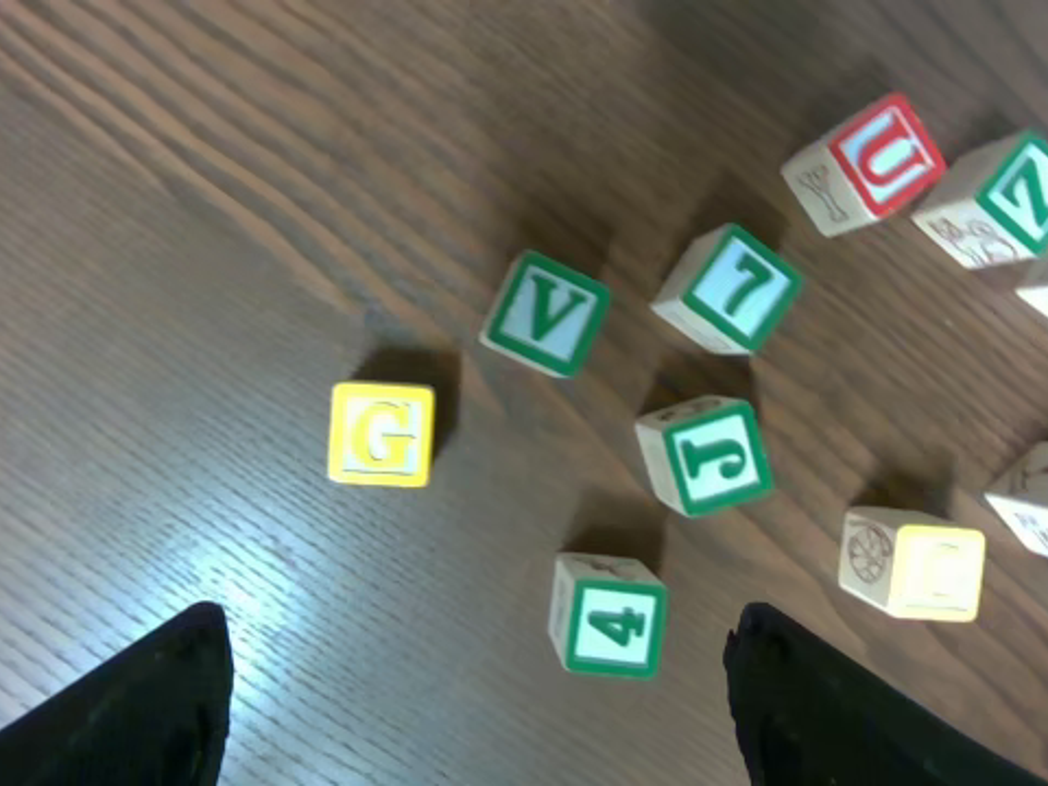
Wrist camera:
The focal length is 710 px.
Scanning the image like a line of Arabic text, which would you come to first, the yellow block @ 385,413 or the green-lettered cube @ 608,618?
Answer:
The green-lettered cube
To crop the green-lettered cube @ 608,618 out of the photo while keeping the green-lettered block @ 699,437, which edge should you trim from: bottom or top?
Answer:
Bottom
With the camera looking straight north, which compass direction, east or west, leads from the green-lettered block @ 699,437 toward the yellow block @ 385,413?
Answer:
West
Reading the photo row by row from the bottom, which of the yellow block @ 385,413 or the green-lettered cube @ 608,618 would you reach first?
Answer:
The green-lettered cube
